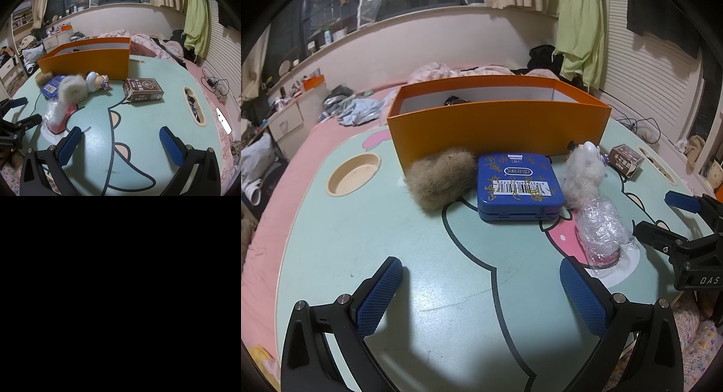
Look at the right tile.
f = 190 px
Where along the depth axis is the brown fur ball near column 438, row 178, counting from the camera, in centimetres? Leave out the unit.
12.6
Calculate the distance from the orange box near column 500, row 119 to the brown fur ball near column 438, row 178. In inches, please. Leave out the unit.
2.7
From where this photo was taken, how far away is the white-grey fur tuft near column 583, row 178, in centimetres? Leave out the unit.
11.9
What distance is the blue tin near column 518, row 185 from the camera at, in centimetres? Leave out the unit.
12.9
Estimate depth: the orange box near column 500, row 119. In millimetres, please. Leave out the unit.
140
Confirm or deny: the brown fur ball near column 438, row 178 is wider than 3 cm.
Yes
